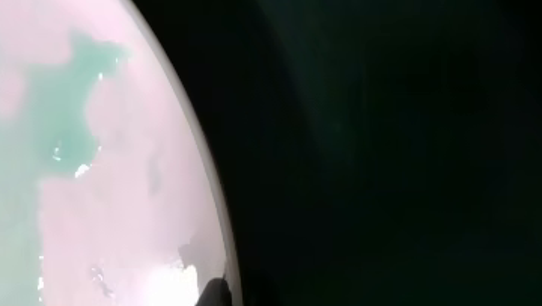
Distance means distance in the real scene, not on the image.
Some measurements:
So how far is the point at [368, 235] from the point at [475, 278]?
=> 0.020 m
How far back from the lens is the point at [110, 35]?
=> 0.101 m
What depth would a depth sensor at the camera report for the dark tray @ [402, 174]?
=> 0.094 m
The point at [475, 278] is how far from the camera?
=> 0.094 m
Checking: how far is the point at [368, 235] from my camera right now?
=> 0.097 m
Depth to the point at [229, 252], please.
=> 0.100 m
